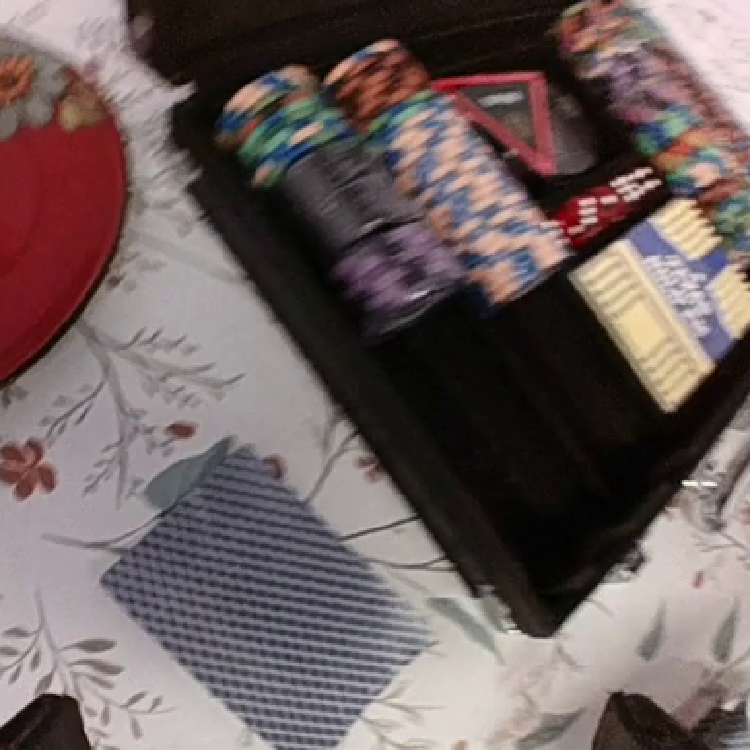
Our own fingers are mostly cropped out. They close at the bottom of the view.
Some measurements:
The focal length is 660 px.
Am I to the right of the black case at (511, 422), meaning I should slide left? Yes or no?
no
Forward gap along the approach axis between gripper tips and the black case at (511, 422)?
Estimated 132mm.
